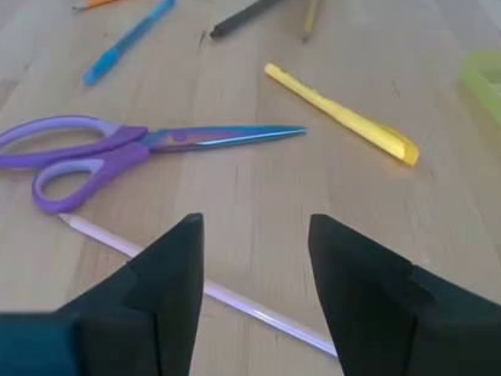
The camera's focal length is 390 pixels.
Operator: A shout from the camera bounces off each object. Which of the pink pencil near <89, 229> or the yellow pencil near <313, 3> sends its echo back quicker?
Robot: The pink pencil.
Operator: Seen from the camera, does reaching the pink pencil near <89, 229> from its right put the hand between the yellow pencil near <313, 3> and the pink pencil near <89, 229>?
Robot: Yes.
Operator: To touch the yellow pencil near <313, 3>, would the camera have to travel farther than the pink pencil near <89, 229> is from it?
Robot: Yes.
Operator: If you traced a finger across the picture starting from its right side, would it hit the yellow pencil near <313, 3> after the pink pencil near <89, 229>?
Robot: No.
